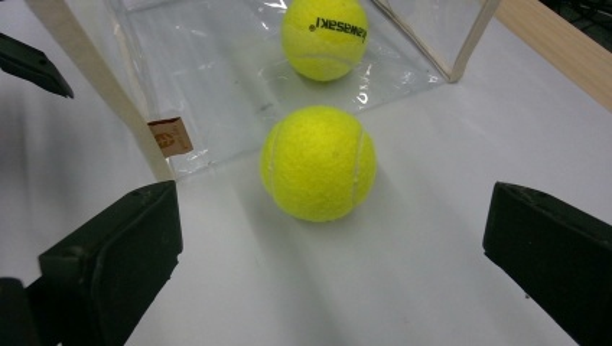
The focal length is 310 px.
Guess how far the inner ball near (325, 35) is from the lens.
21 cm
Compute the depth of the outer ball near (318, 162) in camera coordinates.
15 cm
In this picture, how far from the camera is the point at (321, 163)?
15 cm
